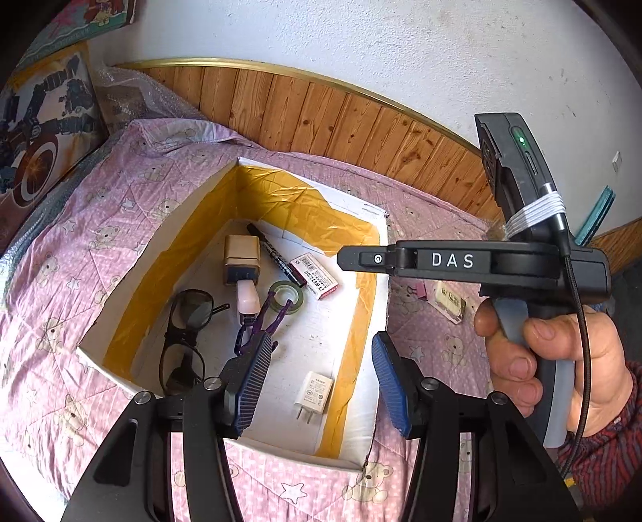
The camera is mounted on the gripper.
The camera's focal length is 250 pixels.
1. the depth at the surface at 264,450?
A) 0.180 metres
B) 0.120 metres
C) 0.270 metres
B) 0.120 metres
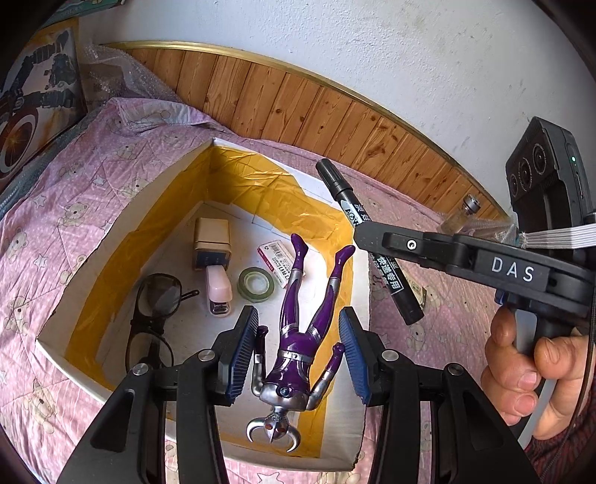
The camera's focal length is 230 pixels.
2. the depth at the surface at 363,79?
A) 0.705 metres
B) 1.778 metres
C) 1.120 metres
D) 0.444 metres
D) 0.444 metres
